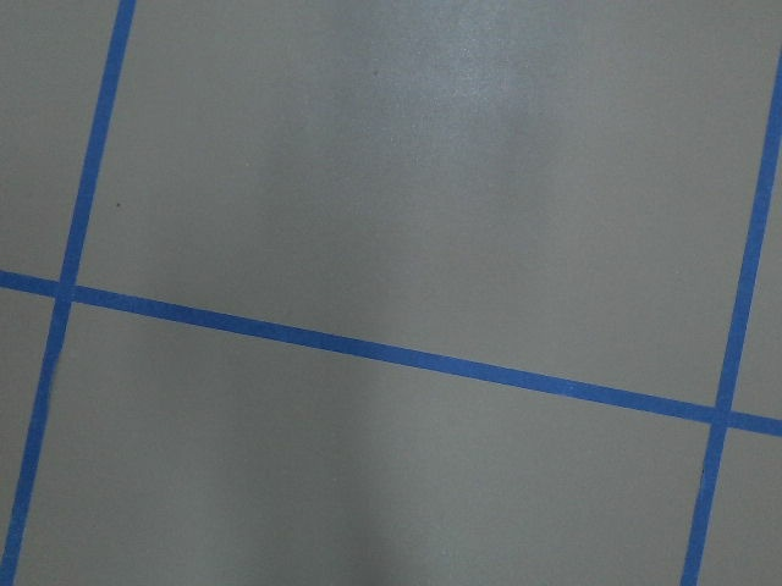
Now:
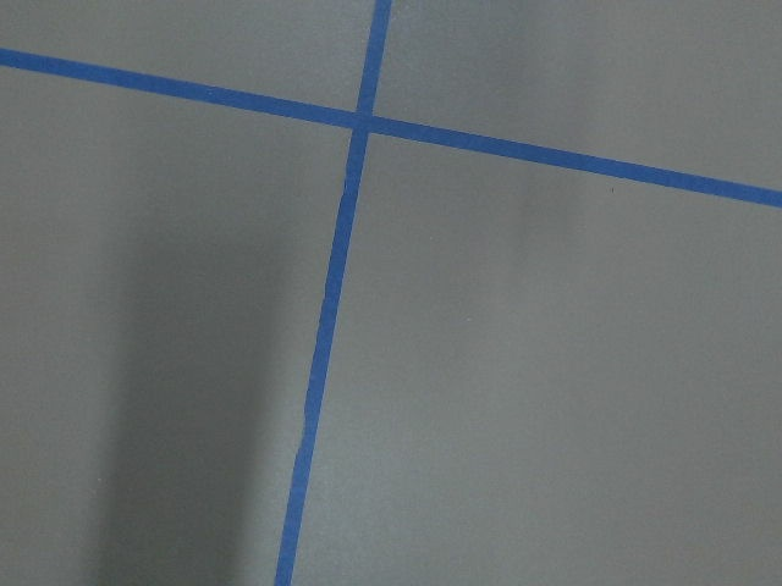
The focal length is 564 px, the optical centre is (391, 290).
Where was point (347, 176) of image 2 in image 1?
[701, 469]
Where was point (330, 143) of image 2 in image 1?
[685, 436]
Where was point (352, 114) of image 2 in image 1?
[708, 406]
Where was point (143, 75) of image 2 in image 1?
[503, 367]
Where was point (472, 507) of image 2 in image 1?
out of view
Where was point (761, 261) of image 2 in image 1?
out of view
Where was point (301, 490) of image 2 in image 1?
out of view
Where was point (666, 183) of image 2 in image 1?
out of view
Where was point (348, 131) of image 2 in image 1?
[703, 423]
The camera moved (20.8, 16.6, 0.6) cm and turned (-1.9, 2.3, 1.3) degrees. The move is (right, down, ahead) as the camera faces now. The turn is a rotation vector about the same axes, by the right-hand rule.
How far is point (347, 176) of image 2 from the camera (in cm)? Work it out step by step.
Match in image 1: (701, 469)
Lens distortion: small
Without the rotation = (701, 469) rotated by (1.9, -2.3, -1.3) degrees = (673, 439)
Disparity in x = 673 - 347 = 326 px
Pixels from centre = 673 - 391 = 282 px
Depth = (focal length * move right - pixels from centre * move ahead) / disparity = (564 * 20.8 - 282 * 0.6) / 326 = (11731.2 - 169.2) / 326 = 11562 / 326 = 35.5 cm
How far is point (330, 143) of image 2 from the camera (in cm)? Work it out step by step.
Match in image 1: (685, 436)
Lens distortion: small
Without the rotation = (685, 436) rotated by (1.9, -2.3, -1.3) degrees = (658, 407)
Disparity in x = 658 - 330 = 328 px
Pixels from centre = 658 - 391 = 267 px
Depth = (focal length * move right - pixels from centre * move ahead) / disparity = (564 * 20.8 - 267 * 0.6) / 328 = (11731.2 - 160.2) / 328 = 11571 / 328 = 35.3 cm
